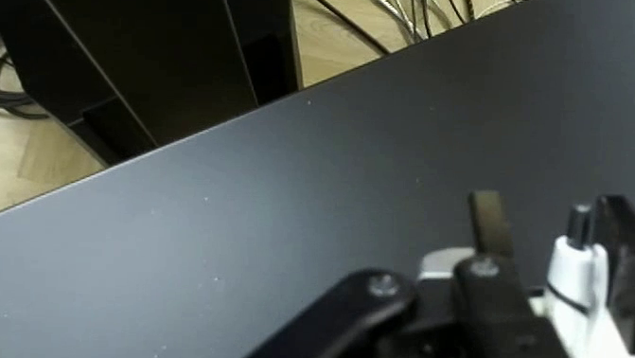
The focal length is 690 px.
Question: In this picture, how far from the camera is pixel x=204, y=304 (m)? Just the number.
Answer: 0.25

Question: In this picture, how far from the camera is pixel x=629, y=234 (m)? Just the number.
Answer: 0.14

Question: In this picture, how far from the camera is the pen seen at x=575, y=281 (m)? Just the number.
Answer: 0.15

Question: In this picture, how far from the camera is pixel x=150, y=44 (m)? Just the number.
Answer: 0.42

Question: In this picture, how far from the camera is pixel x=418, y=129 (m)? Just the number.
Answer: 0.27

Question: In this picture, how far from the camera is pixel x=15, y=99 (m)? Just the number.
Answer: 1.10

